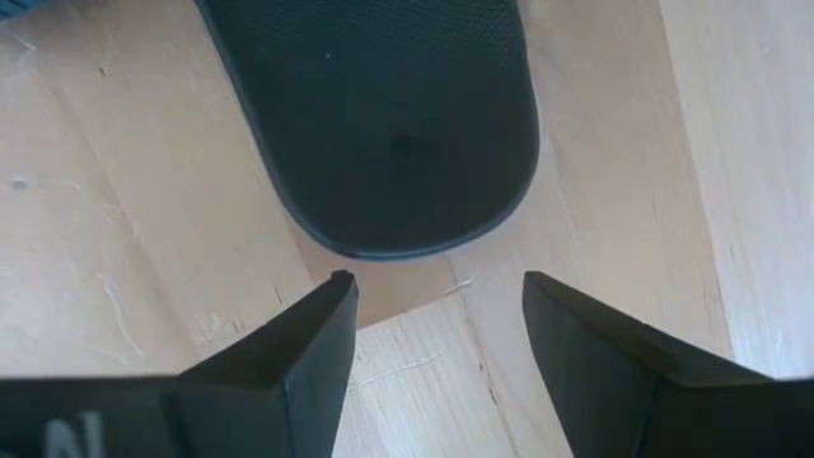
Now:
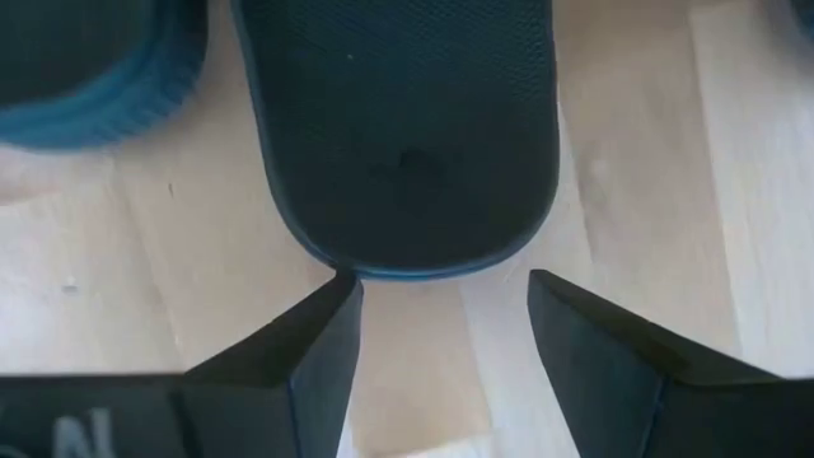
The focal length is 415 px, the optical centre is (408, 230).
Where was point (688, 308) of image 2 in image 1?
[649, 152]
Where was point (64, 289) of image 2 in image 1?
[20, 188]
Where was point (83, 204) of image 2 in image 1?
[22, 98]
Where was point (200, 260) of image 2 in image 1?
[150, 146]
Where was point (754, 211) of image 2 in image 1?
[710, 43]
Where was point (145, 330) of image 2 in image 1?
[108, 222]
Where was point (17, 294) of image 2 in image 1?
out of view
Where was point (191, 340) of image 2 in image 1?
[154, 228]
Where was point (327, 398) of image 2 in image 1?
on the gripper
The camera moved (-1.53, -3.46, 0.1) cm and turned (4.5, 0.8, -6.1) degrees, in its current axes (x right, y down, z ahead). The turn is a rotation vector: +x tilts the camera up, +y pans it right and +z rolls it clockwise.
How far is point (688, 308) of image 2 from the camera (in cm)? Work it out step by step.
In image 1: (649, 152)
Lens distortion: small
Corrected for the turn = (649, 152) rotated by (-4.5, -0.8, 6.1) degrees = (644, 211)
Shift in y = 211 - 308 = -97 px
Pixels from centre = 211 - 230 = -19 px
Depth = (focal length * move down - pixels from centre * move ahead) / shift = (415 * (-3.46) - (-19) * 0.1) / (-97) = (-1435.9 - (-1.9)) / (-97) = -1434 / (-97) = 14.8 cm
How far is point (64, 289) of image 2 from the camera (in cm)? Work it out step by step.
In image 1: (20, 188)
Lens distortion: small
Corrected for the turn = (20, 188) rotated by (-4.5, -0.8, 6.1) degrees = (17, 179)
Shift in y = 179 - 289 = -110 px
Pixels from centre = 179 - 230 = -51 px
Depth = (focal length * move down - pixels from centre * move ahead) / shift = (415 * (-3.46) - (-51) * 0.1) / (-110) = (-1435.9 - (-5.1)) / (-110) = -1430.8 / (-110) = 13.0 cm
